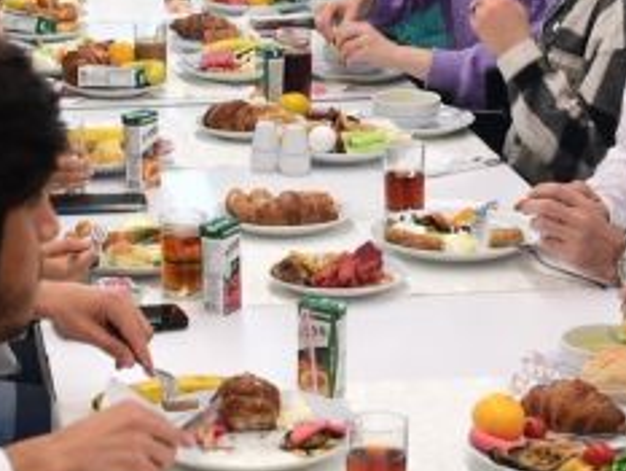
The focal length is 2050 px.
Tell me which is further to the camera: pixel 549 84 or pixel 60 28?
pixel 60 28

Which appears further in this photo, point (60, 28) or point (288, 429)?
point (60, 28)

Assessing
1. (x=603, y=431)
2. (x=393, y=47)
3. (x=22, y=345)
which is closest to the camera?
(x=603, y=431)

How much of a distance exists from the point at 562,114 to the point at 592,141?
77mm

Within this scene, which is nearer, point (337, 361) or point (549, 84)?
point (337, 361)

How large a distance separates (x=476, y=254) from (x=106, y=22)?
7.52 ft

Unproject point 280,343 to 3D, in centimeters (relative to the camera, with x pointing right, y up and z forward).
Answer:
(-4, -15, 281)

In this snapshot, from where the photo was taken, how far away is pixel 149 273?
3096 mm

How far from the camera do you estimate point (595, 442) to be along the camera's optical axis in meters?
2.38

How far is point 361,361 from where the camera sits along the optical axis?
8.98 feet

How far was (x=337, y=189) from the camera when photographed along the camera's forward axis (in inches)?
143

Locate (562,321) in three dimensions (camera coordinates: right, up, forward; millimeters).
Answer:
(356, -122, 2907)

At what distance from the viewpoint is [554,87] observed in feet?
12.7

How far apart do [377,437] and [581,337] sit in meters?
0.59

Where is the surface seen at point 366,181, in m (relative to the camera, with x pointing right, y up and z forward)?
(0.10, 0.10, 3.68)

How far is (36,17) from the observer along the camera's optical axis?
5.01m

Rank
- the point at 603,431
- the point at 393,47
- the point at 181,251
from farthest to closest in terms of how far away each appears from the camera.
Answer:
the point at 393,47 > the point at 181,251 > the point at 603,431

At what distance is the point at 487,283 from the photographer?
3.08 m

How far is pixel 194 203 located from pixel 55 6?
68.0 inches

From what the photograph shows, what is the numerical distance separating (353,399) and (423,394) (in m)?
0.09

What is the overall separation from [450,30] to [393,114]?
0.97m

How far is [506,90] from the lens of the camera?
433 centimetres

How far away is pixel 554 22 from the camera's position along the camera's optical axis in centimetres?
401
